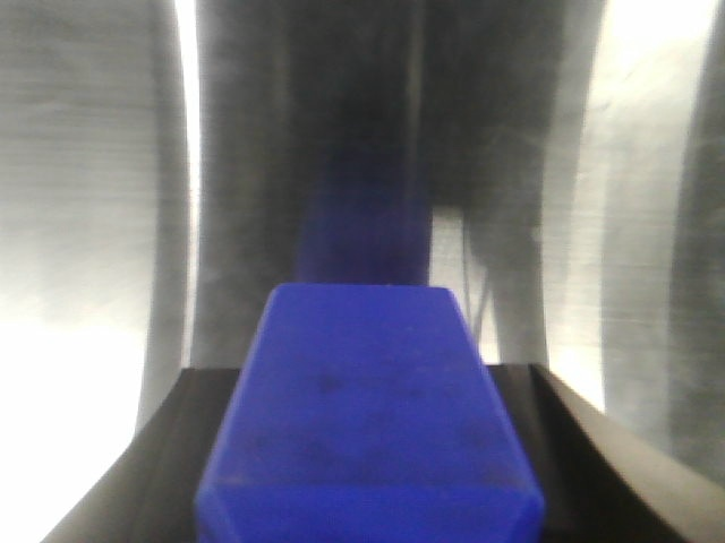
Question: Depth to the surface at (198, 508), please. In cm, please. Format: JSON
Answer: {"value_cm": 6.4}

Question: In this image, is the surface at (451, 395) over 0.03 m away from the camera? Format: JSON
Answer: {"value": true}

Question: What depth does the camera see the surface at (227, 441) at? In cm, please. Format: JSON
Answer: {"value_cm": 6.9}

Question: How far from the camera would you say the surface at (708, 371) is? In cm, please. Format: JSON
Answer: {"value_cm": 15.6}

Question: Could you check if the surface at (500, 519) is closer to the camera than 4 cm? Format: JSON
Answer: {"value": false}

